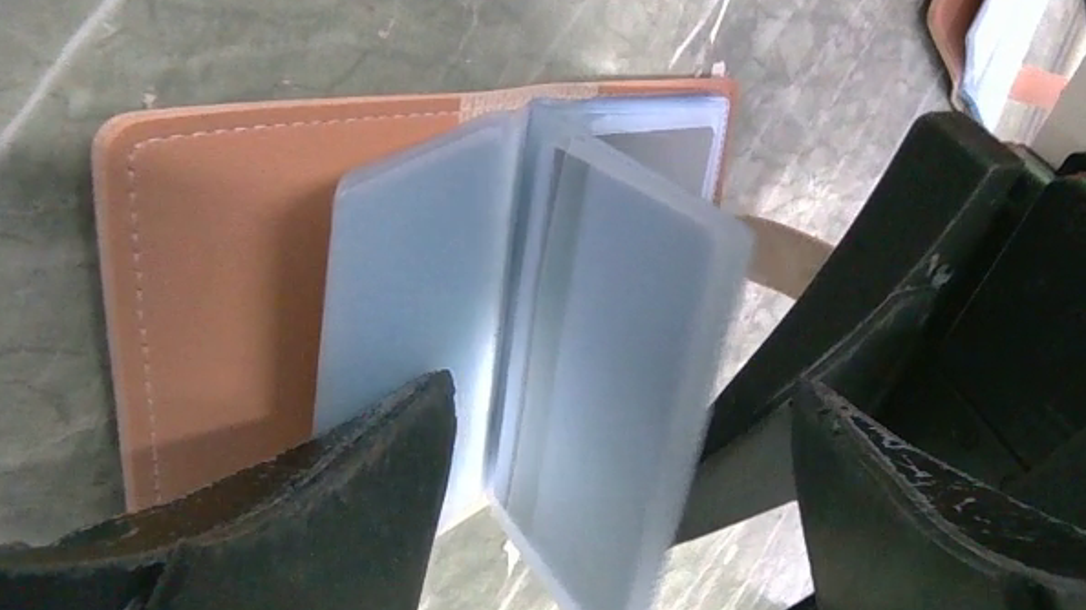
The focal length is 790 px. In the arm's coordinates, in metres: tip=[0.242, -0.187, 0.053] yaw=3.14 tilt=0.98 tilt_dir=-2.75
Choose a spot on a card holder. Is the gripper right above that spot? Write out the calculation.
Card holder: pixel (538, 258)
Where the gripper would land: (577, 370)
Offset right in the image ≈ 0.002 m
Offset up in the image ≈ 0.021 m
Image right, in the arm's axes = (cos(yaw), sin(yaw)) = (cos(3.14), sin(3.14)) = (-1.000, 0.002)
Image up, in the arm's axes = (-sin(yaw), cos(yaw)) = (-0.002, -1.000)
Move = offset right * image right + offset up * image up = 0.002 * (-1.000, 0.002) + 0.021 * (-0.002, -1.000) = (-0.002, -0.021) m
Goal = tip + move = (0.242, -0.187) + (-0.002, -0.021) = (0.240, -0.208) m
Length of the move = sqrt((-0.002)^2 + (-0.021)^2) = 0.021 m
Lined up (within 0.02 m)? 0.021 >= 0.02, so no
